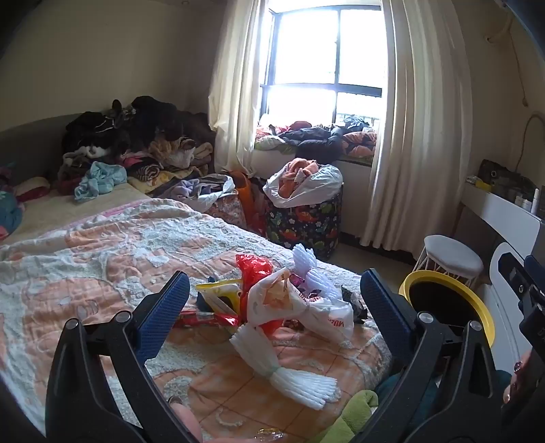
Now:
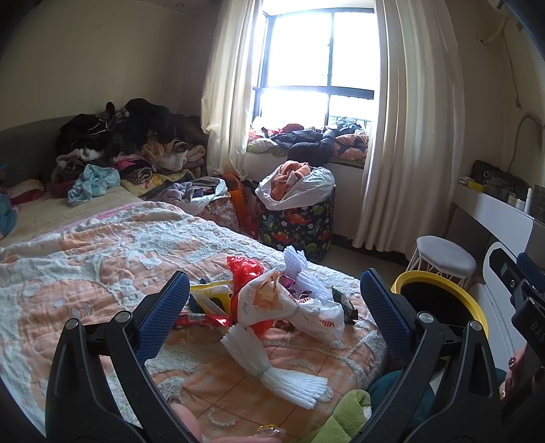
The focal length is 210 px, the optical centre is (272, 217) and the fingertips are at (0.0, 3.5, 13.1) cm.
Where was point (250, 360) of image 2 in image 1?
[259, 360]
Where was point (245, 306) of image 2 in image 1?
[255, 305]
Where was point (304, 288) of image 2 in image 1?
[313, 287]
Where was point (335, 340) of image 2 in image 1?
[344, 340]
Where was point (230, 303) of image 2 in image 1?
[240, 302]
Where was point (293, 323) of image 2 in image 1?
[303, 322]
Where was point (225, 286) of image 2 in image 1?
[234, 284]
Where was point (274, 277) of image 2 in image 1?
[285, 276]
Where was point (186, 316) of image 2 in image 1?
[194, 315]
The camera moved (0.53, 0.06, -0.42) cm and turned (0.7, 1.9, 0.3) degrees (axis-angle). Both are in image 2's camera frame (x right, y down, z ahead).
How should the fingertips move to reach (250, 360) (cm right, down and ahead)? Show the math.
Match in image 1: (259, 360)
Lens distortion: too large to triangulate
Depth by eye: about 20.8 cm
Right of the camera: about -2.5 cm
Down from the camera: about 17.2 cm
From the fingertips = (right, down, depth) - fingertips = (-2.5, 17.2, 20.8) - (0.0, 3.5, 13.1) = (-2.5, 13.7, 7.7) cm
If I closed now, would that point be between the fingertips? no
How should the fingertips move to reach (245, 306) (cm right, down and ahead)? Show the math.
Match in image 1: (255, 305)
Lens distortion: small
Corrected for the turn = (255, 305) rotated by (-0.7, -1.9, -0.3) degrees = (248, 308)
Parallax in x = 248 - 245 = 3 px, too small to triangulate
Depth by eye: about 23.4 cm
Right of the camera: about -3.2 cm
Down from the camera: about 10.7 cm
From the fingertips = (right, down, depth) - fingertips = (-3.2, 10.7, 23.4) - (0.0, 3.5, 13.1) = (-3.2, 7.2, 10.3) cm
If I closed now, would that point be between the fingertips? no
